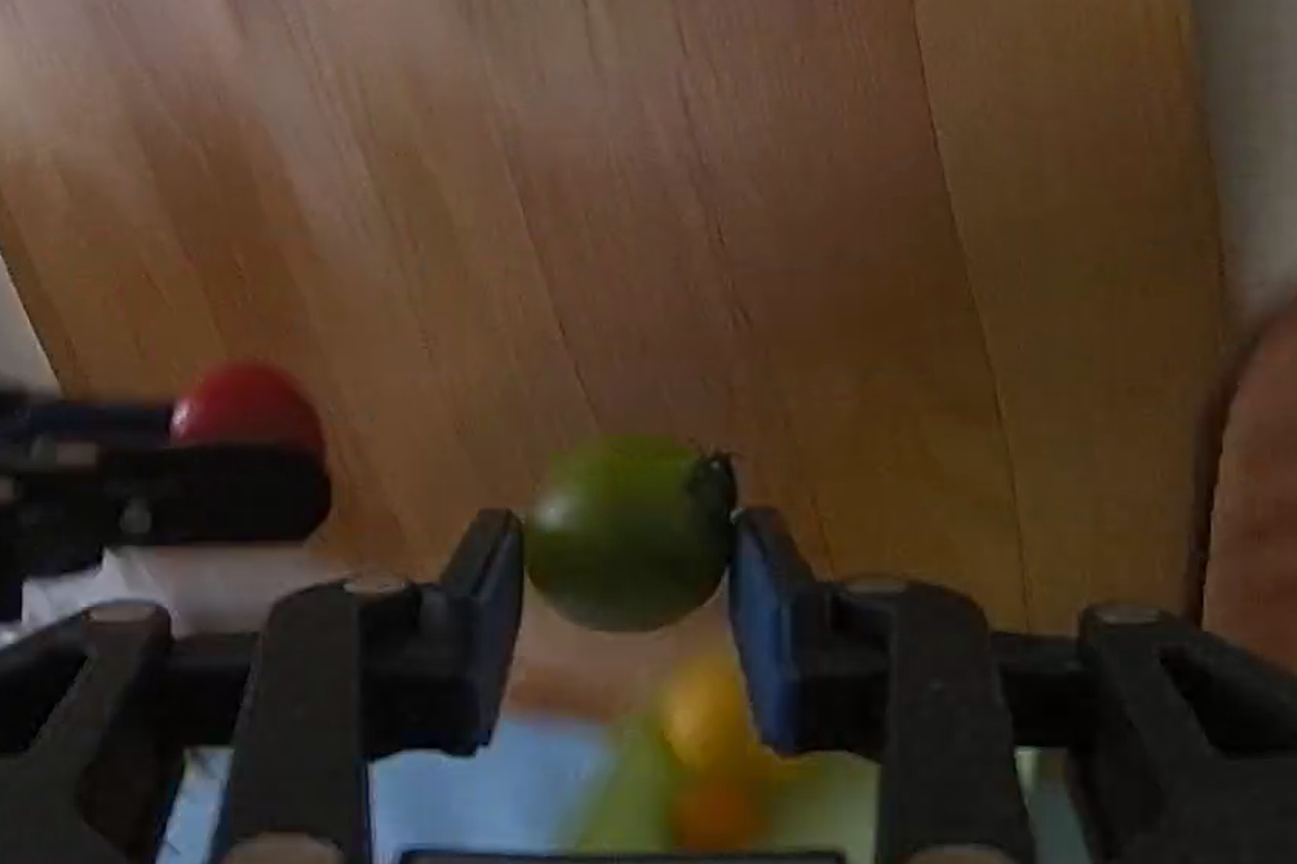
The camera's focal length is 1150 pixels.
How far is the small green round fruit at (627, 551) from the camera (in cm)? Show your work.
True size ≈ 2.4 cm
Edge pixels: (622, 631), (635, 437)
Size in pixels = √((635 - 622)² + (631 - 437)²) = 194 px
Depth = focal length · true size / size in pixels = 1150 · 2.4 / 194 = 14.2 cm
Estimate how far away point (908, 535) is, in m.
0.46
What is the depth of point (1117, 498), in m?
0.40
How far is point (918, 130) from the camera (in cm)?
36.0
